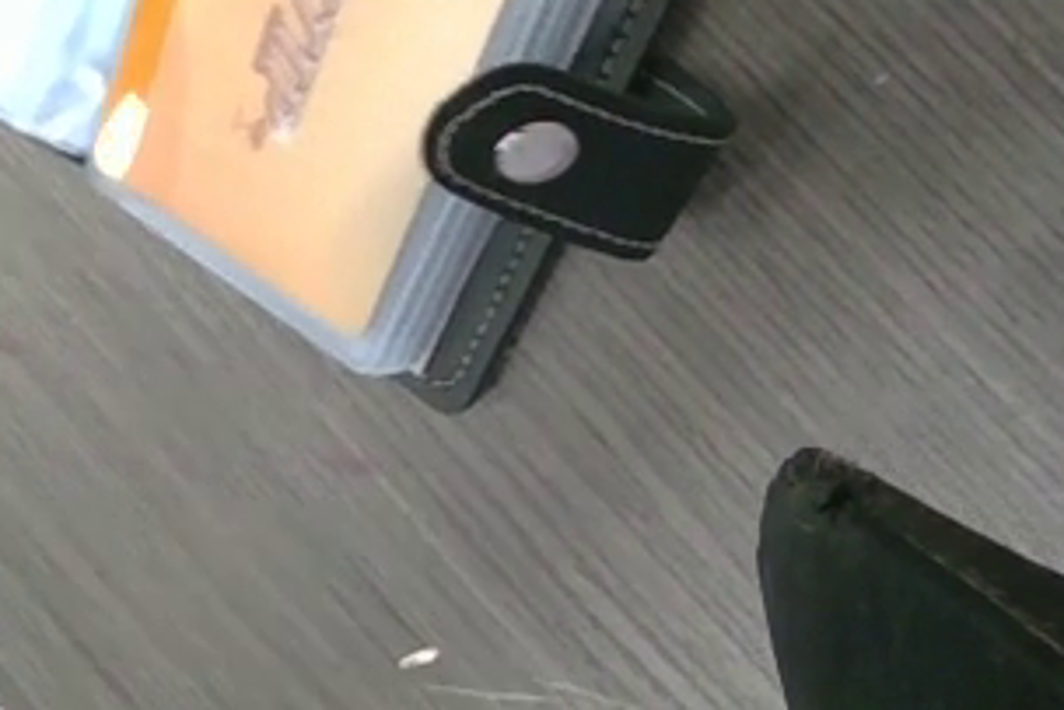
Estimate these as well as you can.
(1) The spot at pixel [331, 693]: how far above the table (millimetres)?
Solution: Around 0mm
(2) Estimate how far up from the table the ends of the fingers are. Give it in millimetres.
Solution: Around 79mm
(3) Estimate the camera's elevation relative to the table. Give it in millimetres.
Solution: Around 194mm
